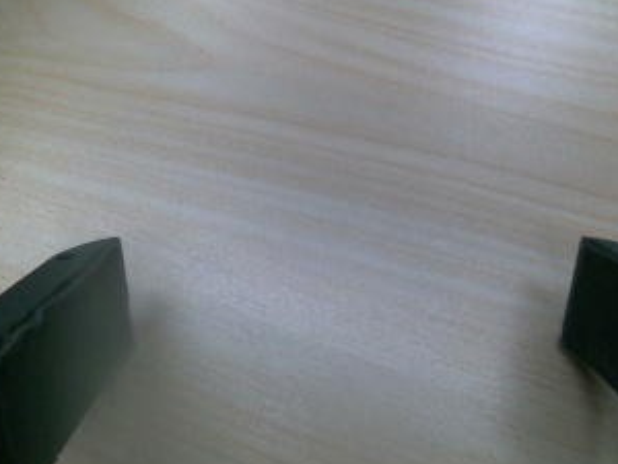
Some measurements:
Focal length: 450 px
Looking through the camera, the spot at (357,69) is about 5.2 inches away.
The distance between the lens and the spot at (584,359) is 3.6 inches.
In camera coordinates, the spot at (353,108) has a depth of 5.0 inches.
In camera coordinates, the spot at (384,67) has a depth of 5.2 inches.
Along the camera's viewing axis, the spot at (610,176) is 4.6 inches out.
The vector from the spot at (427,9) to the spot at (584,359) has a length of 4.4 inches.
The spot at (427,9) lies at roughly 5.6 inches from the camera.
